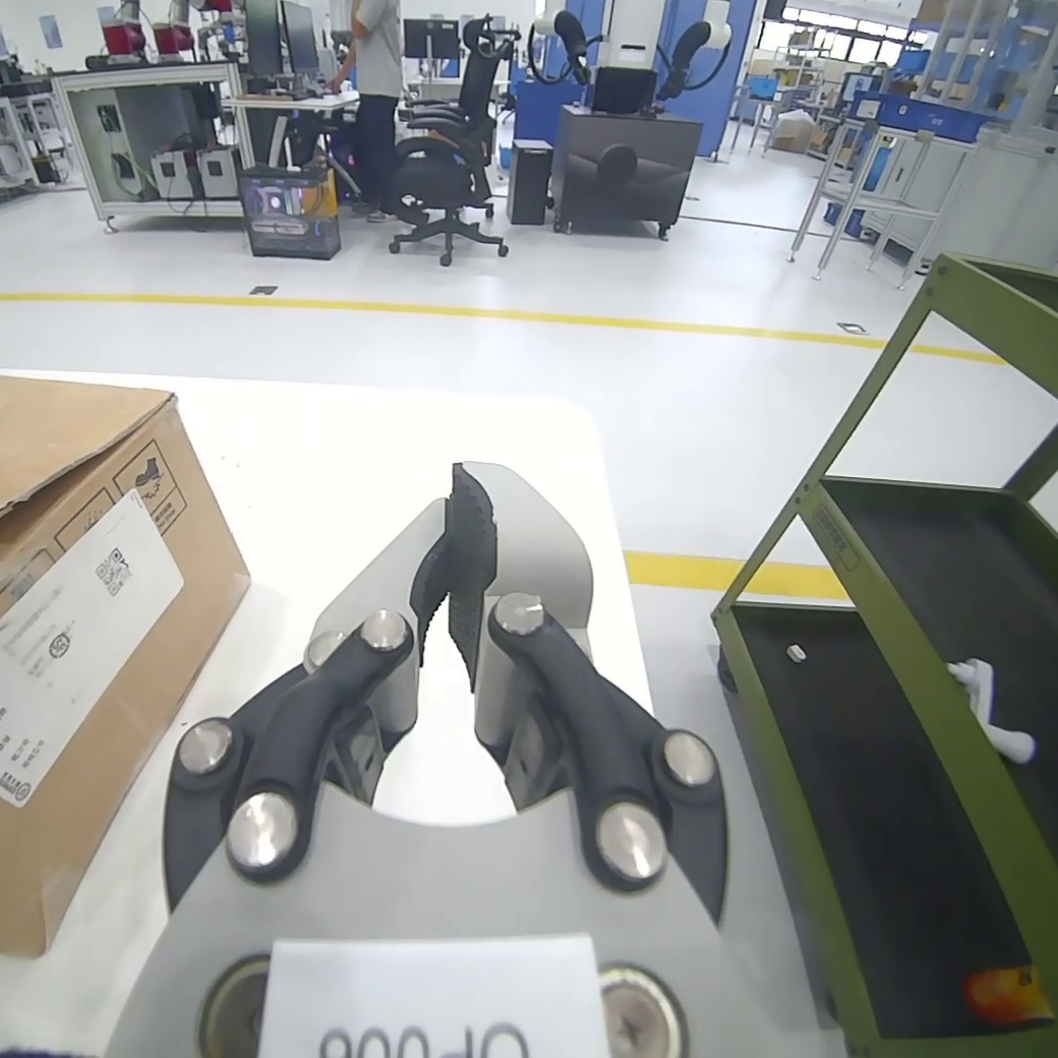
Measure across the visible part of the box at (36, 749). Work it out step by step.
Real size ≈ 29.4 cm
Edge pixels: (36, 380), (36, 954)
Apparent size = 954 - 380 = 574 px
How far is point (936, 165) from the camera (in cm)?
253.0
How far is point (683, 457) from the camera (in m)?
1.51
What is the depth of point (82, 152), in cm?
282.3
